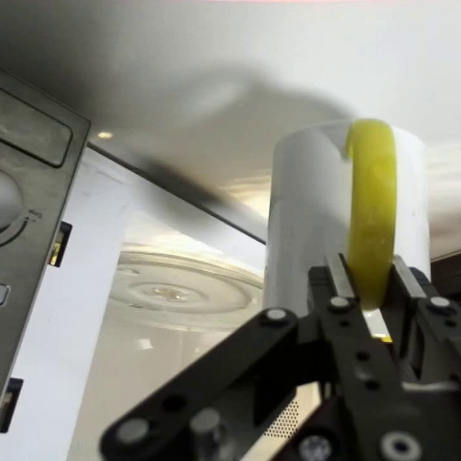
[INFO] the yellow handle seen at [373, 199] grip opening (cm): 1.6
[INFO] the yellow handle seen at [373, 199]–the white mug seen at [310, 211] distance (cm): 3.2
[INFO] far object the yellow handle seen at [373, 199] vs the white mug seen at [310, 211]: white mug
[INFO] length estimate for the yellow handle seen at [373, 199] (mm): 72
